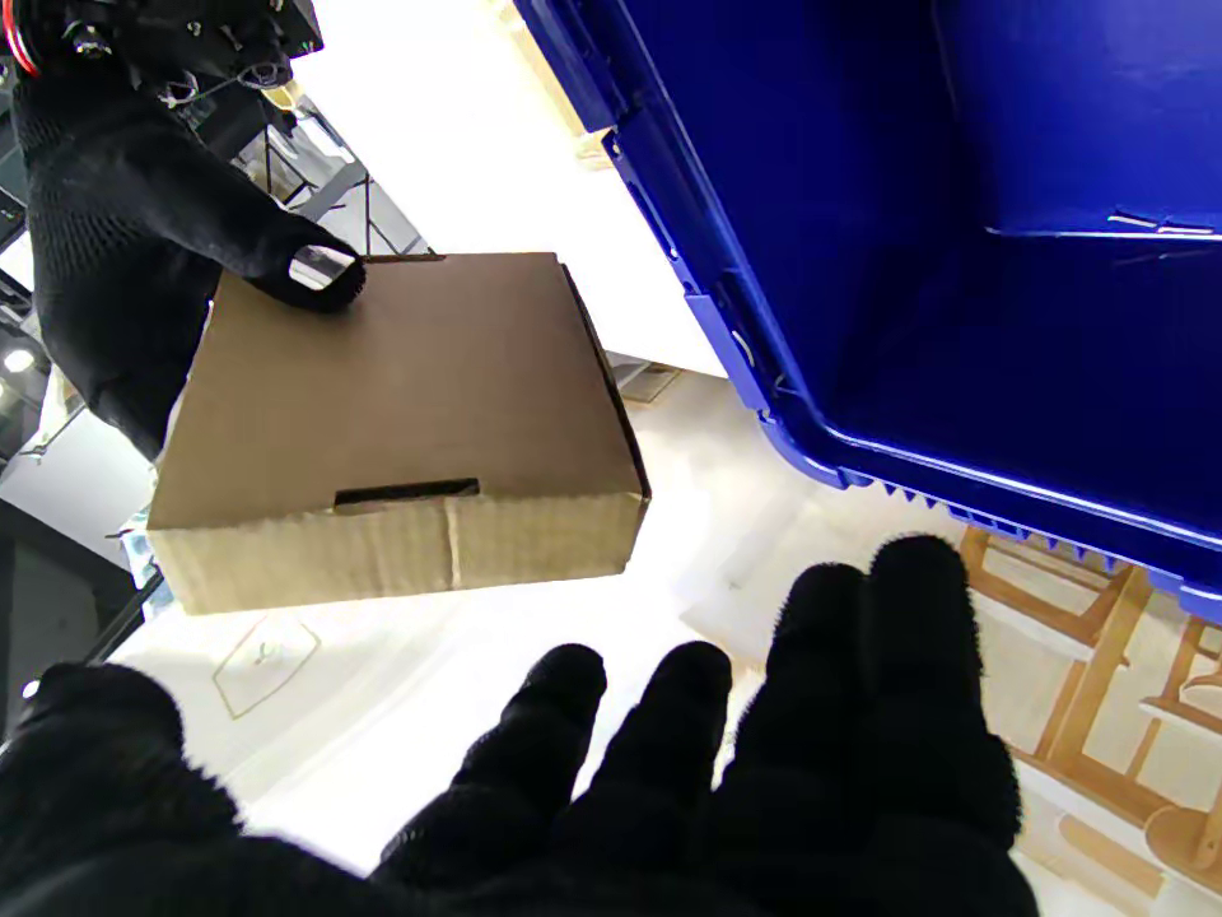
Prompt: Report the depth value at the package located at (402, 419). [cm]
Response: 16.3 cm

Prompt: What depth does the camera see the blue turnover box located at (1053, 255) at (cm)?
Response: 30.8 cm

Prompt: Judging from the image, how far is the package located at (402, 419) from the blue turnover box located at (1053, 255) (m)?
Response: 0.305 m

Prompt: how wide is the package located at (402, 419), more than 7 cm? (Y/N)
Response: Y

